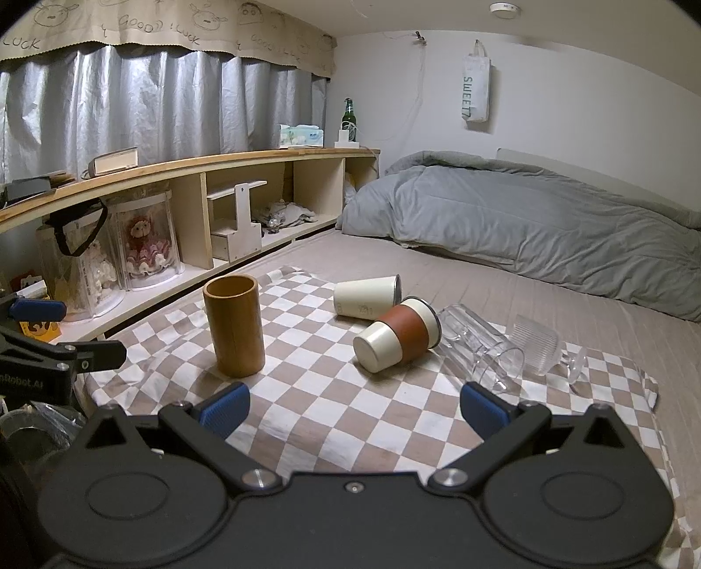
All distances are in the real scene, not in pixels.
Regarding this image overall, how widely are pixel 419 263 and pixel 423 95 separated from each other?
867 mm

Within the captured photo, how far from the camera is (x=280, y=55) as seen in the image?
1.049 metres

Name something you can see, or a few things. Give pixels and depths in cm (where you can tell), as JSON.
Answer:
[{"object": "ribbed stemmed glass", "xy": [543, 346]}, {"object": "checkered cloth", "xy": [333, 394], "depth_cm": 39.6}, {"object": "cream cup", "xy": [367, 296], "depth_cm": 52.2}, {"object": "brown sleeve", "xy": [400, 331], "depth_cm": 42.4}, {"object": "brown wooden cup", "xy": [235, 325], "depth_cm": 37.6}, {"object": "clear glass tumbler", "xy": [480, 352]}]

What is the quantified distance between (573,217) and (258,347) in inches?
44.81

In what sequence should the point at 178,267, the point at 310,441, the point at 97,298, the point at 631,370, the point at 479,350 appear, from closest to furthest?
the point at 310,441, the point at 479,350, the point at 631,370, the point at 97,298, the point at 178,267

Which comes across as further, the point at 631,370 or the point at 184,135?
the point at 184,135

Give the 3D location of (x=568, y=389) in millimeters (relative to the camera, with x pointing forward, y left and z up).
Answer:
(398, -306, -124)

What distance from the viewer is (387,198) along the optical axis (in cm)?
114.5

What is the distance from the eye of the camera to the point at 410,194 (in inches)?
44.63

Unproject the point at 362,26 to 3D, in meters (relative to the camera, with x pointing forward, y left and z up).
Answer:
(1.126, -0.013, 1.322)

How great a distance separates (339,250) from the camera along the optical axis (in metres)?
1.049

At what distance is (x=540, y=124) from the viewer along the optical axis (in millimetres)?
1096

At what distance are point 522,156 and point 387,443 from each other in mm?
1351

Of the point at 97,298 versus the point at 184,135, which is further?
the point at 184,135

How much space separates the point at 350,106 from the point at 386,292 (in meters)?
1.295

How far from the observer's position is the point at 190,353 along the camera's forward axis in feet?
1.454

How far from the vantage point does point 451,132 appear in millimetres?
1291

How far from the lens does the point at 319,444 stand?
329 mm
